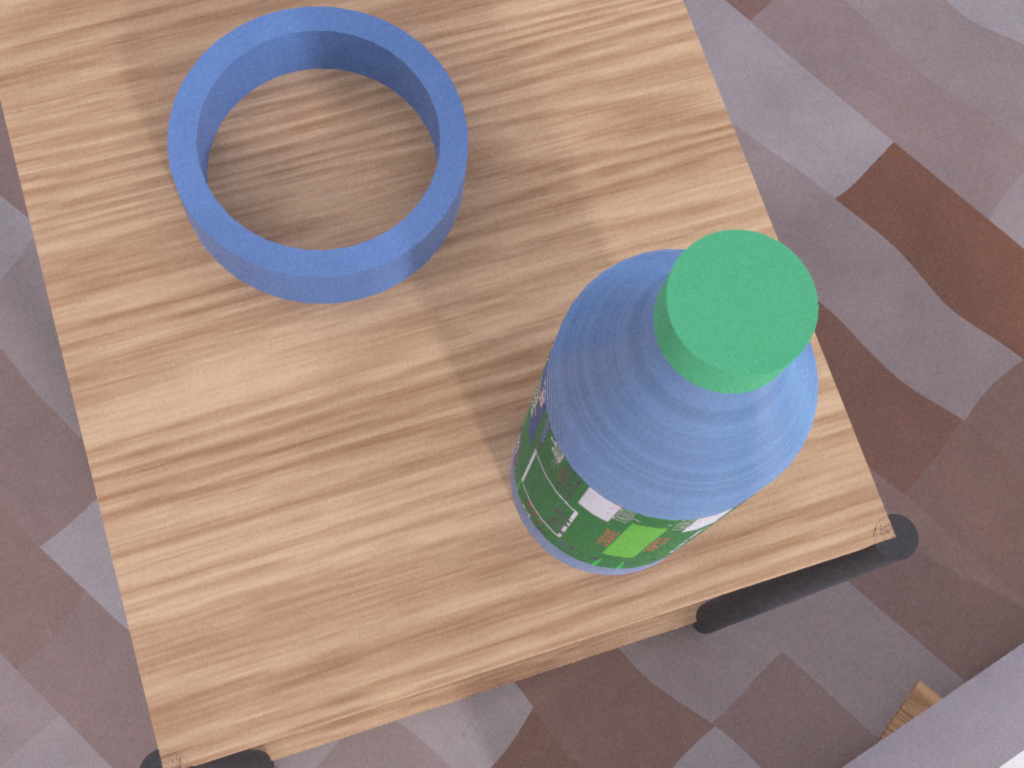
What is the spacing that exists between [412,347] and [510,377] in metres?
0.033

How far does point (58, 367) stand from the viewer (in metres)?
0.669

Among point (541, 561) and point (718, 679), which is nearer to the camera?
point (541, 561)

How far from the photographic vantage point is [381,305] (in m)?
0.415

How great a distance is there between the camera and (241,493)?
0.395m

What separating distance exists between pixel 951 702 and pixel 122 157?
46.9cm

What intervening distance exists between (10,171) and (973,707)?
0.564m

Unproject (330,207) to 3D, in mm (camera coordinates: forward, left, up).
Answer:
(423, 60, 58)

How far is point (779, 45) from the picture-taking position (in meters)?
0.759

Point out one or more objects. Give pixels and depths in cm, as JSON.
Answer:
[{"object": "bottle", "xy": [667, 400], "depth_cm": 26.7}]

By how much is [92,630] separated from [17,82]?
1.007ft

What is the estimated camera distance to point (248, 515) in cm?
39.3

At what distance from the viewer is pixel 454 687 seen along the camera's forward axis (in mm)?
630

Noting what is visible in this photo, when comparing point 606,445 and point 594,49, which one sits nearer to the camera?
point 606,445

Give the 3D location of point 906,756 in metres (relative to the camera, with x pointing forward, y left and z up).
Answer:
(0.586, -0.180, -0.170)

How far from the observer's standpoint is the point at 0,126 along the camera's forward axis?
0.703 meters

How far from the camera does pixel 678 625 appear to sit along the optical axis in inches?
25.52

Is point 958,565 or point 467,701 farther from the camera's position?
point 958,565
